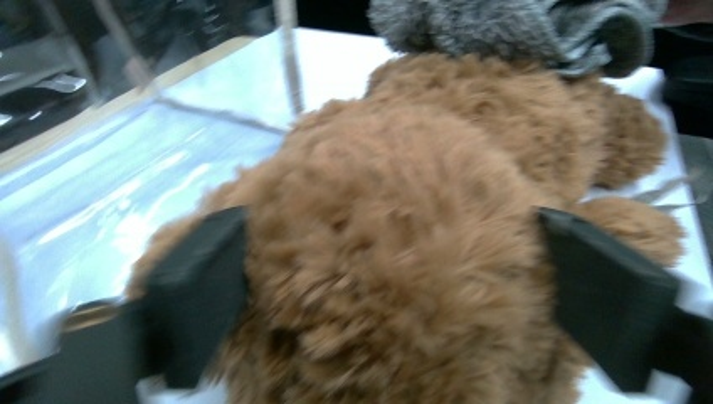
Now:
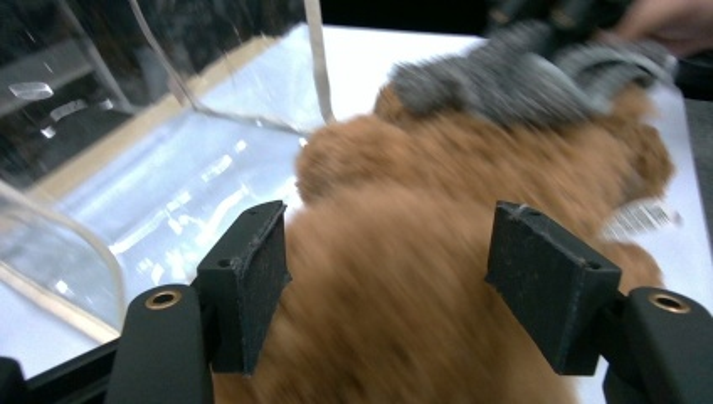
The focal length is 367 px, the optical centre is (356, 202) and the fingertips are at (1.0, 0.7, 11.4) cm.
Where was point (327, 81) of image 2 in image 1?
[294, 68]
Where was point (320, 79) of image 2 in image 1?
[287, 66]
